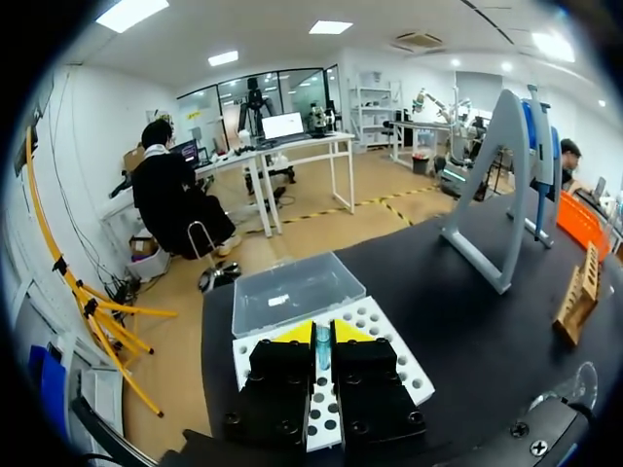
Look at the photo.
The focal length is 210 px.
The camera is separated from the white tip box near (412, 377) by 0.113 metres.
The camera is separated from the point at (334, 66) by 3.746 metres.
The camera is separated from the point at (458, 358) by 0.165 metres.
